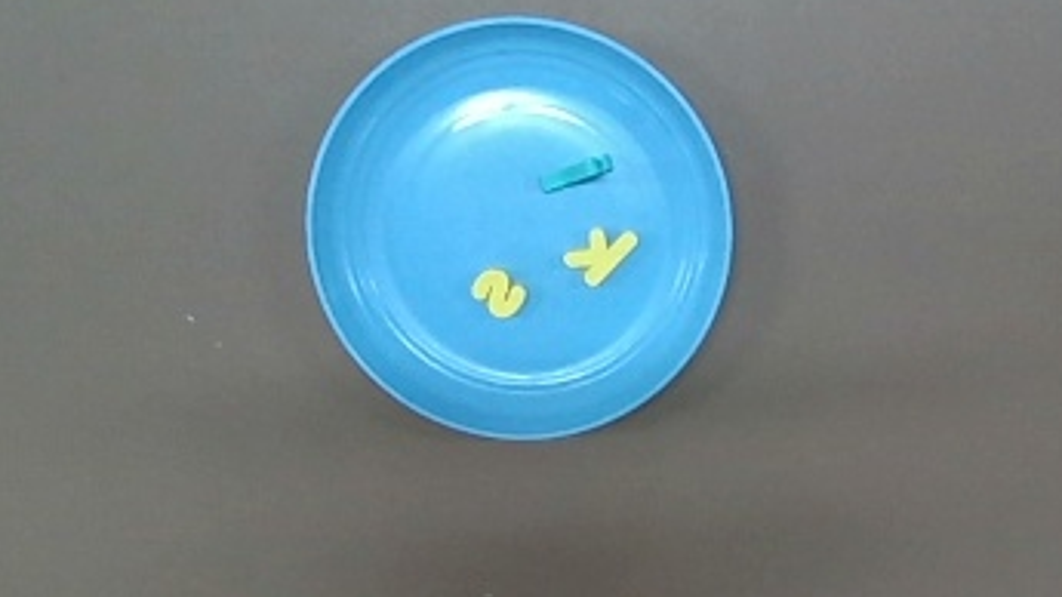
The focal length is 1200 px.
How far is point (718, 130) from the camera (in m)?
0.574
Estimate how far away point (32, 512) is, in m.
0.595
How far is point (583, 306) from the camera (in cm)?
57.9
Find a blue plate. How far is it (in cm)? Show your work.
Pixel: (518, 186)
Edge pixels: (309, 229), (731, 229)
Span in pixels = 731 - 309 = 422 px
True span: about 19.6 cm
Distance = focal length * true span / span in pixels = 1200 * 19.6 / 422 = 55.7 cm
